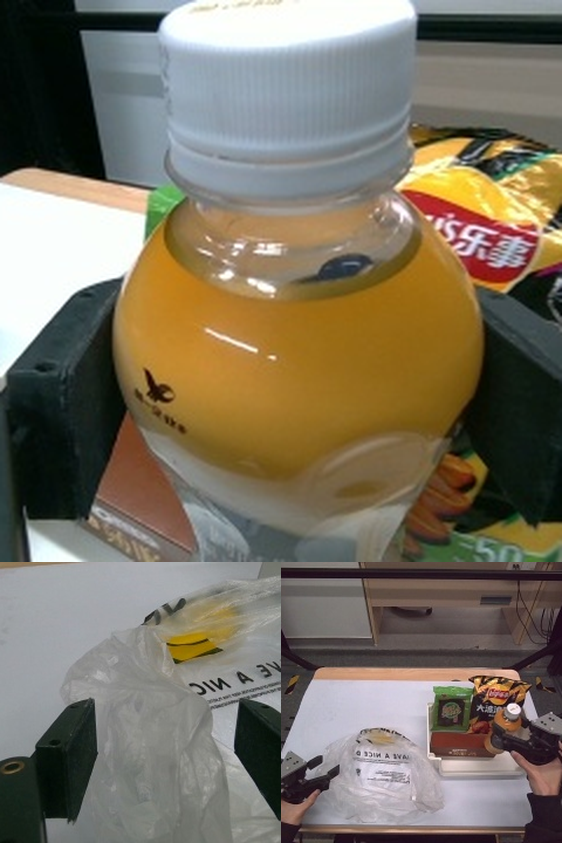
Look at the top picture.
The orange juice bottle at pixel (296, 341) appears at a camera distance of 6.5 centimeters.
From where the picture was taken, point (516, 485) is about 8.2 centimeters away.
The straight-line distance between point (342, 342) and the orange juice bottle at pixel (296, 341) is 0.6 centimeters.
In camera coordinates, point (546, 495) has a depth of 7.6 centimeters.
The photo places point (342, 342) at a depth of 6.6 centimeters.
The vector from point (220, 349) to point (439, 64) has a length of 138.7 centimeters.
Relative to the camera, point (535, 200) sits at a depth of 19.3 centimeters.
